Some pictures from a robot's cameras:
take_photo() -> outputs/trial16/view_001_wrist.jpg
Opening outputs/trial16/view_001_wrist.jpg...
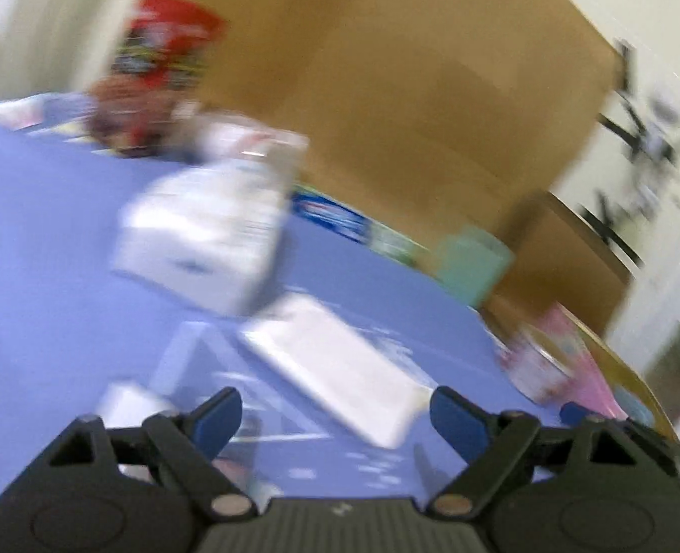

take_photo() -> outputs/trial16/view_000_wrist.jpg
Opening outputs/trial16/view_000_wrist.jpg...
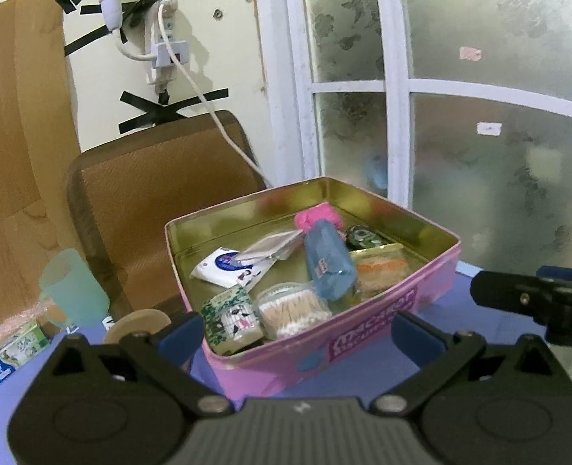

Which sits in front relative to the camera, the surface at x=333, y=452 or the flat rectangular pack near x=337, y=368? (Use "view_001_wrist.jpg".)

The surface at x=333, y=452.

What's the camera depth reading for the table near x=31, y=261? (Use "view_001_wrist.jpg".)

Roughly 15.7 cm.

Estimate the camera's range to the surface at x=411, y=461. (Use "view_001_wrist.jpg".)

Roughly 19.4 cm.

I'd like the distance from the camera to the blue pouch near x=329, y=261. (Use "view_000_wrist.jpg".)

Roughly 28.5 cm.

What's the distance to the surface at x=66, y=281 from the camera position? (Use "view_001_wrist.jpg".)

Roughly 16.4 cm.

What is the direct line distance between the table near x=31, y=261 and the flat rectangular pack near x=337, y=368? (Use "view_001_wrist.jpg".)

Roughly 19.7 cm.

